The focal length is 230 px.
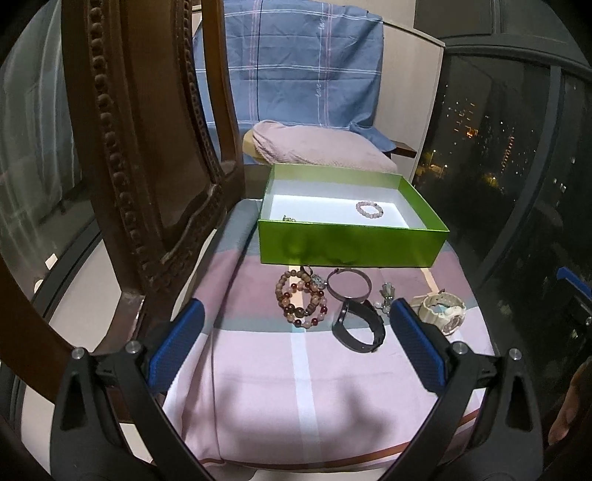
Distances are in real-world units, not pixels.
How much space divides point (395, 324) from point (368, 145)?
0.623 metres

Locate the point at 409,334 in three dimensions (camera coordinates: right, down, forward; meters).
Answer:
(0.049, 0.043, 0.084)

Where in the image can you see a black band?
(358,326)

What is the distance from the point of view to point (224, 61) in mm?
258

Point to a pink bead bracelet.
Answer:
(369, 209)

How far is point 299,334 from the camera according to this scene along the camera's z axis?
0.229 meters

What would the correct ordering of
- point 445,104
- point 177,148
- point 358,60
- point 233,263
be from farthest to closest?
point 445,104, point 358,60, point 233,263, point 177,148

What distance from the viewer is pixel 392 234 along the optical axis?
279 millimetres

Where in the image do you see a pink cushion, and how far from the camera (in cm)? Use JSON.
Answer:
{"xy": [318, 148], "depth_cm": 50.4}

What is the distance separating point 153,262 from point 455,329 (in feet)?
1.092

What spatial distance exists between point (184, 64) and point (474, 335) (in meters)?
0.485

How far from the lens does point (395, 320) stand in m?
0.099

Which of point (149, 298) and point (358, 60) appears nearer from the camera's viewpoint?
point (149, 298)

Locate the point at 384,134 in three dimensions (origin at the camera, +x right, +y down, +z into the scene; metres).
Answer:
(0.475, -0.536, 1.064)

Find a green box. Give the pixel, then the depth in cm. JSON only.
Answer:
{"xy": [348, 248], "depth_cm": 29.4}

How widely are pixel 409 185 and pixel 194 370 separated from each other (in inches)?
17.76

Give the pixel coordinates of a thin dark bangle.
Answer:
(349, 284)

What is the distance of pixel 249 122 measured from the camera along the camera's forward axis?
2.811 feet

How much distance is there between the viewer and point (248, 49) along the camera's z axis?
2.477 ft

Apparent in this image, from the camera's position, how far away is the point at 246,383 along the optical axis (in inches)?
7.03

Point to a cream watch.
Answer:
(442, 312)

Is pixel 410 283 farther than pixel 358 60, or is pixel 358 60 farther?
pixel 358 60

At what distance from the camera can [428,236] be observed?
0.281m
